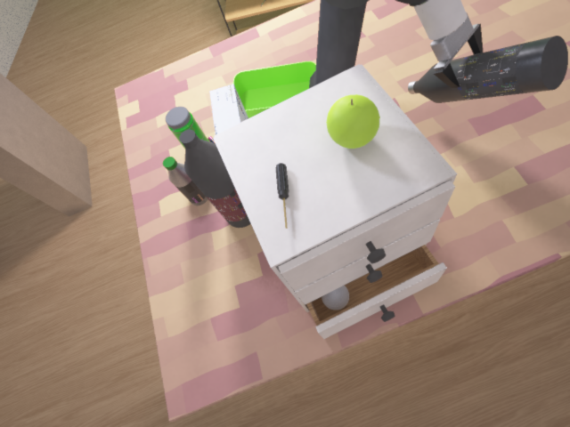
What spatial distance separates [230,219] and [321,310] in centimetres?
29.9

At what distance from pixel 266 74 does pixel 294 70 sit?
0.082 meters

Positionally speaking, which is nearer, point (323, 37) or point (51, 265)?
point (323, 37)

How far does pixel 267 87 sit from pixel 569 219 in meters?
0.829

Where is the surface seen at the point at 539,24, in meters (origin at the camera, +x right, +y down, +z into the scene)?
(0.701, -0.522, 0.961)

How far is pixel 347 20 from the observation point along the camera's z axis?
595 millimetres

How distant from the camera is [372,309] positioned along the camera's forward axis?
66.0cm

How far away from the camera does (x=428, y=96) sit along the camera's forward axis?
31.15 inches

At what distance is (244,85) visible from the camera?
1.058 m

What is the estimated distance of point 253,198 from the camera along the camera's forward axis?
51.3 cm

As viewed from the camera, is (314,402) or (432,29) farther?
(314,402)

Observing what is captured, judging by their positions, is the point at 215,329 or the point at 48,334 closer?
the point at 215,329

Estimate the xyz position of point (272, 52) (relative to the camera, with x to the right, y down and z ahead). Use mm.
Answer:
(-39, -522, 1131)

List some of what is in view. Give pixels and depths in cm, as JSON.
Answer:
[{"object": "ball", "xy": [337, 298], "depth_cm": 68.8}, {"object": "screwdriver", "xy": [282, 186], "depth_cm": 49.4}, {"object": "bottle", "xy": [213, 178], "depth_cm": 67.2}]

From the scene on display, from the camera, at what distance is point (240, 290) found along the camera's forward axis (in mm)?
803

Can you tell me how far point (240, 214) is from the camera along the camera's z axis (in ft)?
2.677

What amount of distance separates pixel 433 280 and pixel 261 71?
73.0 cm

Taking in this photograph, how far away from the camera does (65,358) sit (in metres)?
1.808
